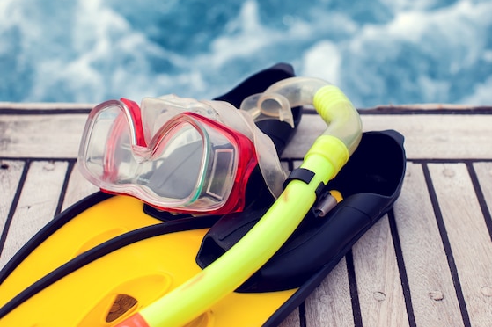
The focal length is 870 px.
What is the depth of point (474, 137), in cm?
93.4
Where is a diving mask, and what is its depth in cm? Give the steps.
Location: (168, 154)
Endpoints: (84, 136), (251, 171)
Apparent size = √((251 - 84)² + (171 - 136)²) = 171 px
Physical size ≈ 15.8 cm
Distance = focal length · physical size / apparent size = 870 · 15.8 / 171 = 80.4 cm
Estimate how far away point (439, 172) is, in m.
0.898
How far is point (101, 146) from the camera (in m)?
0.820
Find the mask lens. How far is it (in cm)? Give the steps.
Location: (107, 143)
Endpoints: (103, 179), (113, 105)
Apparent size = √((113 - 103)² + (179 - 105)²) = 75 px
Physical size ≈ 7.1 cm
Distance = focal length · physical size / apparent size = 870 · 7.1 / 75 = 82.4 cm
